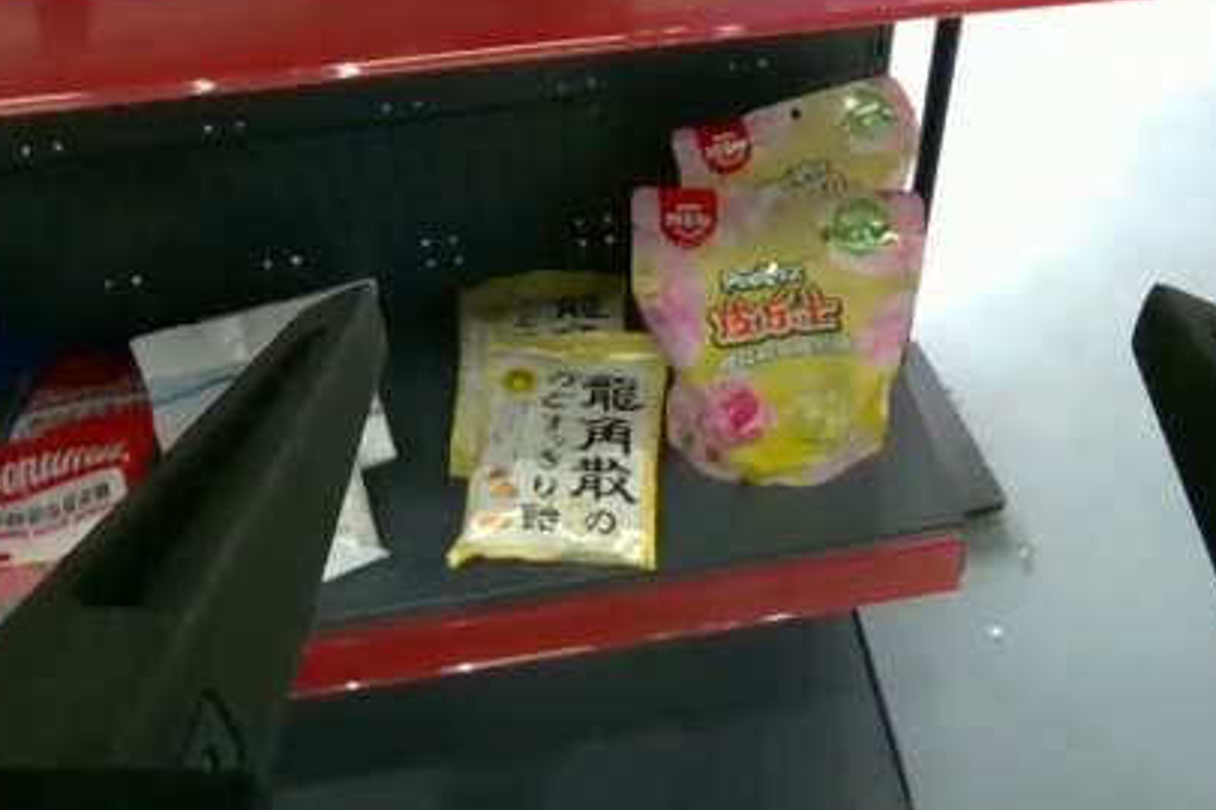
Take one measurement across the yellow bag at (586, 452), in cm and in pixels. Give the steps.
Physical size ≈ 11.8 cm
Endpoints: (483, 445), (656, 457)
Size in the image = √((656 − 483)² + (457 − 445)²) = 173 px
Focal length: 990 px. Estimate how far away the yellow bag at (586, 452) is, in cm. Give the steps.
Distance = focal length × physical size / size in the image = 990 × 11.8 / 173 = 67.5 cm
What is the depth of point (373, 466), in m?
0.692
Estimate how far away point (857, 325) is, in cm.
59.9
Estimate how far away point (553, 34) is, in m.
0.324
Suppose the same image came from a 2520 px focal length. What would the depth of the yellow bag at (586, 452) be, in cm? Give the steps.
Distance = focal length × physical size / size in the image = 2520 × 11.8 / 173 = 171.9 cm
